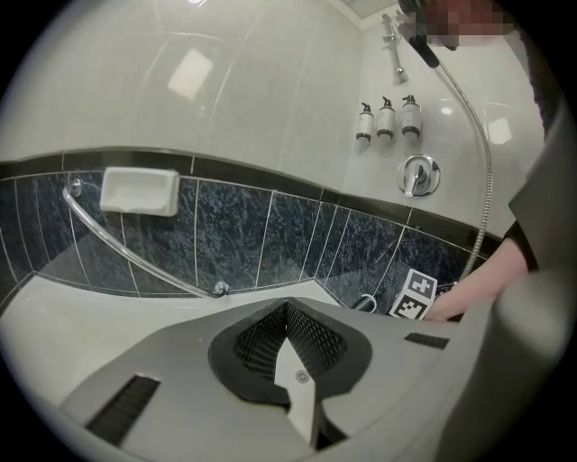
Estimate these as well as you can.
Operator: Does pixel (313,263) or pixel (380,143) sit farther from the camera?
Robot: pixel (313,263)
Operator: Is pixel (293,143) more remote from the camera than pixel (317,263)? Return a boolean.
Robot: False
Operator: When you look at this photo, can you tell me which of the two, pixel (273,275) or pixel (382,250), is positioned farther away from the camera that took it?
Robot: pixel (273,275)
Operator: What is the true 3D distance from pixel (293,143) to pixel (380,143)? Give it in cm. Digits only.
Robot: 35.5
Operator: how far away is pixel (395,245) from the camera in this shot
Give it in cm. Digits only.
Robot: 39.0
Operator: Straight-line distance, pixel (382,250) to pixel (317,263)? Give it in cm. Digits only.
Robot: 34.3
